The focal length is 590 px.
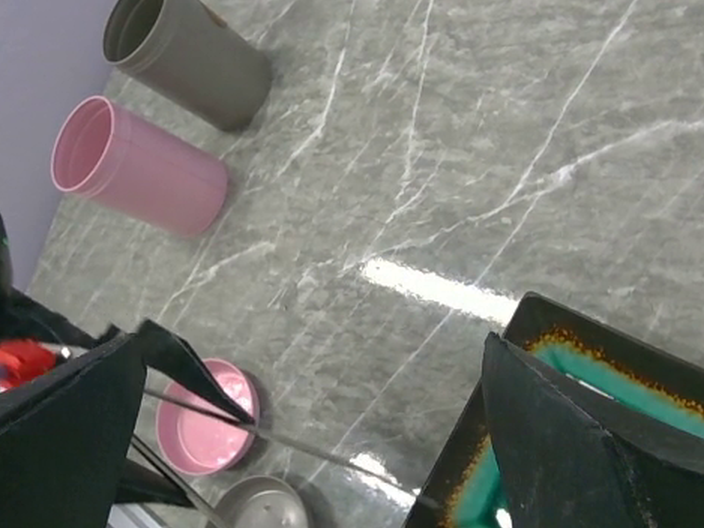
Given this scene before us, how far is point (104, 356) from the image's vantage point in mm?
123

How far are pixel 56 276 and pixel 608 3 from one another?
77.2 centimetres

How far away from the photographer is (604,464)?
0.081 metres

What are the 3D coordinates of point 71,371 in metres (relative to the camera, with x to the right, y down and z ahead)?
(-0.055, 0.021, 0.112)

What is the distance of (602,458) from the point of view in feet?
0.269

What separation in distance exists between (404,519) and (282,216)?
0.319 meters

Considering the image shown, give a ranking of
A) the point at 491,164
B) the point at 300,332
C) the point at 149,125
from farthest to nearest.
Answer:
1. the point at 149,125
2. the point at 300,332
3. the point at 491,164

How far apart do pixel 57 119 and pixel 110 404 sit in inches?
35.60

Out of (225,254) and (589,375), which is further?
(225,254)

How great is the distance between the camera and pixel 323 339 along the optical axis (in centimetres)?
55.1

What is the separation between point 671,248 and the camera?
41.0 cm

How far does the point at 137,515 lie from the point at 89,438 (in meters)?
0.592

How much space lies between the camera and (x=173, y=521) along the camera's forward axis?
23.44 inches

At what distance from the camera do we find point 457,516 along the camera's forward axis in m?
0.424

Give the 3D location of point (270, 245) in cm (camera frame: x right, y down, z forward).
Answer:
(-8.6, -1.9, 62.0)

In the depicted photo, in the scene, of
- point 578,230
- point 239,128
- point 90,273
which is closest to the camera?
point 578,230

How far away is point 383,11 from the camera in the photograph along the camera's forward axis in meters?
0.620

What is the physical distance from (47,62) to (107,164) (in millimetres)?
424

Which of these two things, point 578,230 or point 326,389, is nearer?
point 578,230

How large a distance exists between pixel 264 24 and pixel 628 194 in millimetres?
488

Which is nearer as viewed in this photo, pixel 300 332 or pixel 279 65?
pixel 300 332

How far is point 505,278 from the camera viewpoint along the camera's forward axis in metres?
0.469

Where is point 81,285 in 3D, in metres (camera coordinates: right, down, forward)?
(-0.375, 0.030, 0.802)
